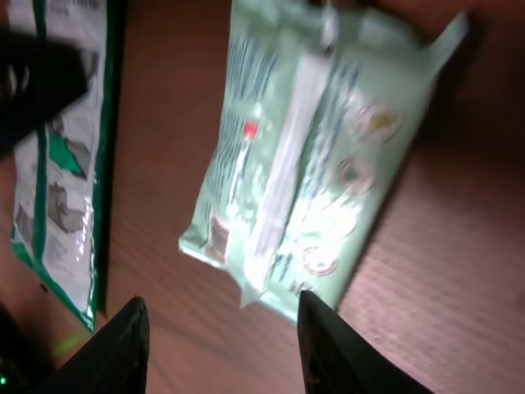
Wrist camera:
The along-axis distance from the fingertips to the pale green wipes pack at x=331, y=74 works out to 5 cm.
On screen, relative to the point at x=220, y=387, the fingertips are higher.
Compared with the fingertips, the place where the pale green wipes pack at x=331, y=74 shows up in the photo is higher.
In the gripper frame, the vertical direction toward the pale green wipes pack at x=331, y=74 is up.
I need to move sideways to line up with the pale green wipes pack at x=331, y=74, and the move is 4 cm to the right.
